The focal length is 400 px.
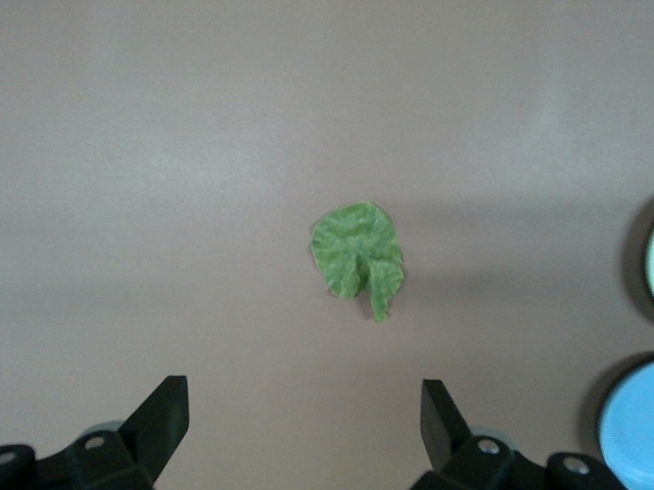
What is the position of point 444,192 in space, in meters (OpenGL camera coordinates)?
(0.135, 0.067, -0.467)

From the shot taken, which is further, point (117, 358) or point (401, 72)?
point (117, 358)

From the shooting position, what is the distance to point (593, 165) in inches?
18.23

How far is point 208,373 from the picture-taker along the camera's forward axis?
496mm

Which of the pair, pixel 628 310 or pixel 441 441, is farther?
pixel 628 310

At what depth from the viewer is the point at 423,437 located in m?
0.145

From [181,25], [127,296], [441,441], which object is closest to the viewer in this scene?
[441,441]

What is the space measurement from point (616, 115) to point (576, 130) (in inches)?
1.88

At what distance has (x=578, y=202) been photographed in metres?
0.469

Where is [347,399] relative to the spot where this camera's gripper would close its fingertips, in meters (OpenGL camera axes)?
(0.033, -0.128, -0.337)

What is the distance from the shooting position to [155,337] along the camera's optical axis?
489 mm

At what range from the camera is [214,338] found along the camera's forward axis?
49.0 centimetres

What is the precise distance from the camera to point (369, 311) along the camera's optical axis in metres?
0.487

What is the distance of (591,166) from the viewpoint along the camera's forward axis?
1.520 feet

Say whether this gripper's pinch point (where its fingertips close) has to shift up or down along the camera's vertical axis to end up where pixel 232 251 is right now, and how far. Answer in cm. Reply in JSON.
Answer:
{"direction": "up", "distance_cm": 6.0}

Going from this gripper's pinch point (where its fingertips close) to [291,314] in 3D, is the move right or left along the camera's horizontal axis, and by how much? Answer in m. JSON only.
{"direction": "left", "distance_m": 0.037}

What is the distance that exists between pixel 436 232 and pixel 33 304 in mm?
501

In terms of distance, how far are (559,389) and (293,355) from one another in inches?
13.42

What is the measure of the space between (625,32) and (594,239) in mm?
235

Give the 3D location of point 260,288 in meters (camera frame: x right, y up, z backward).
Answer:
(-0.085, -0.047, -0.482)

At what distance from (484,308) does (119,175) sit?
0.468 metres

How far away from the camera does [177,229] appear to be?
47.1 cm

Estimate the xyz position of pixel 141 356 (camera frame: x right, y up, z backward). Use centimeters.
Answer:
(-23.6, -13.4, -49.2)

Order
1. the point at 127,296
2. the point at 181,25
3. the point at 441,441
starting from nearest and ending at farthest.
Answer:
1. the point at 441,441
2. the point at 181,25
3. the point at 127,296

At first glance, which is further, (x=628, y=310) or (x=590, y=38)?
(x=628, y=310)

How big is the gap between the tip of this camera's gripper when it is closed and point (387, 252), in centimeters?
32.2

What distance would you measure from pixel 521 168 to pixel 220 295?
1.280ft
